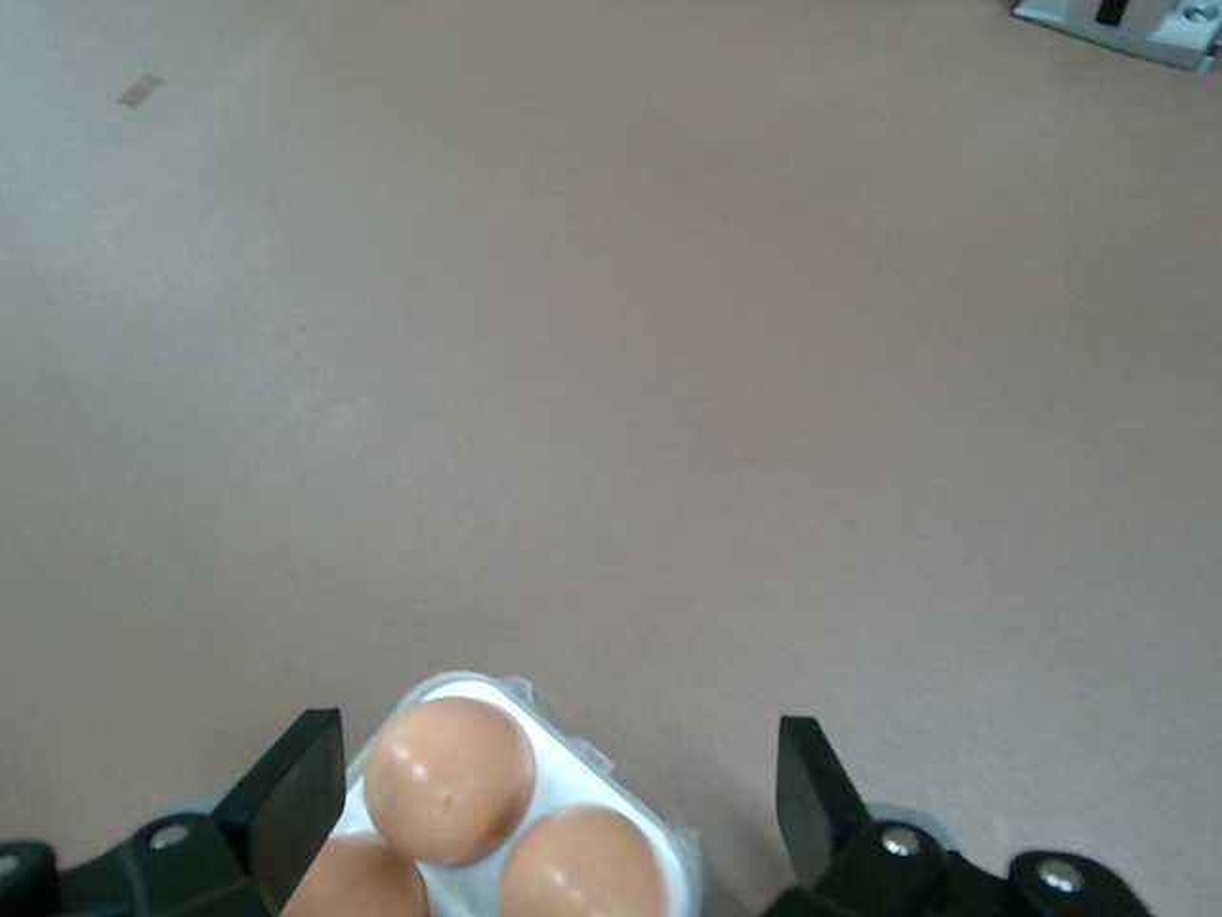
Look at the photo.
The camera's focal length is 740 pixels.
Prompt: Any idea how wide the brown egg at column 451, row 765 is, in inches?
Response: 1.7

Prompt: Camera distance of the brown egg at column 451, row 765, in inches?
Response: 7.5

